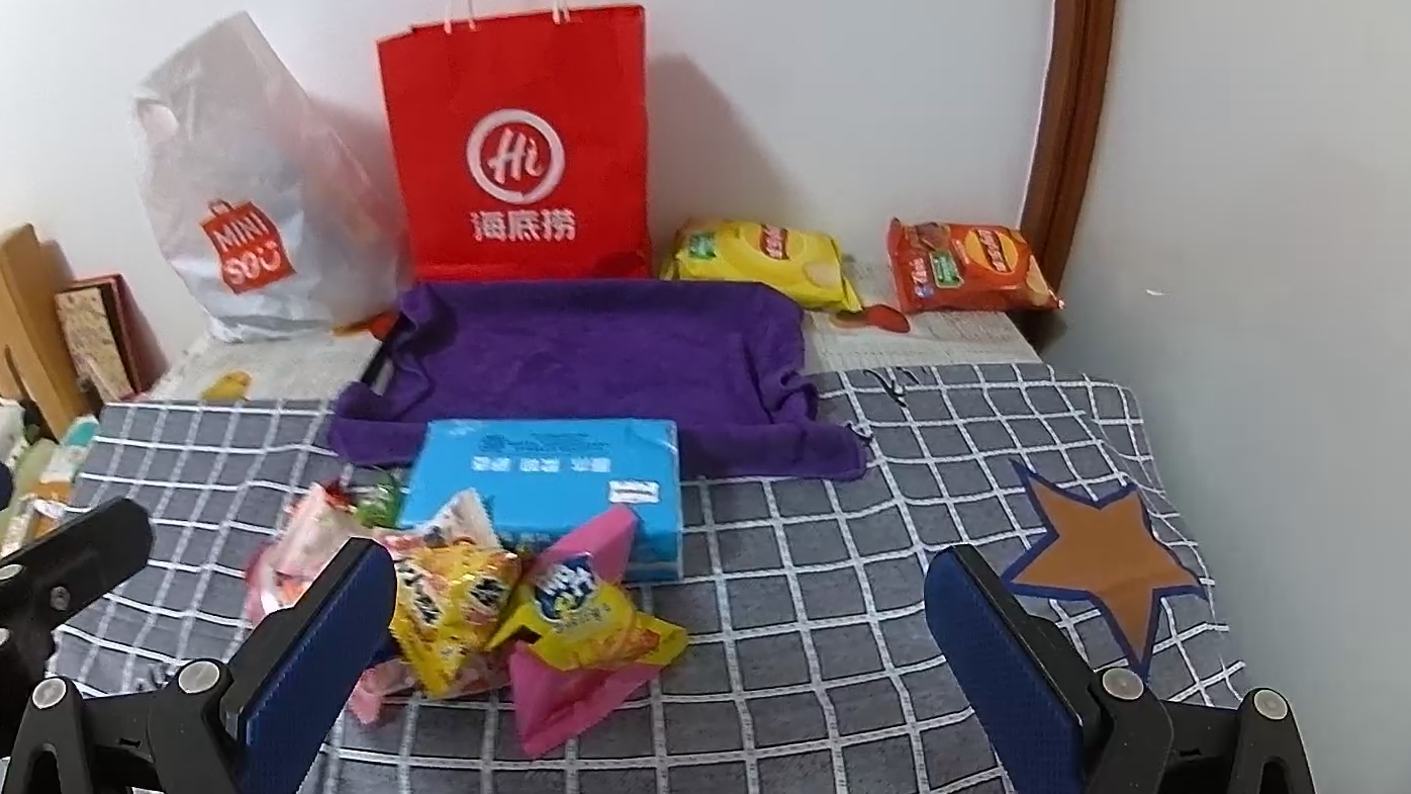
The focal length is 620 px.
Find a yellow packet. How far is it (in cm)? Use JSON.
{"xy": [803, 265], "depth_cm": 58.8}
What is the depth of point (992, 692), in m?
0.08
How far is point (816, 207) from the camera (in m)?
0.65
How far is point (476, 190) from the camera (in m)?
0.52
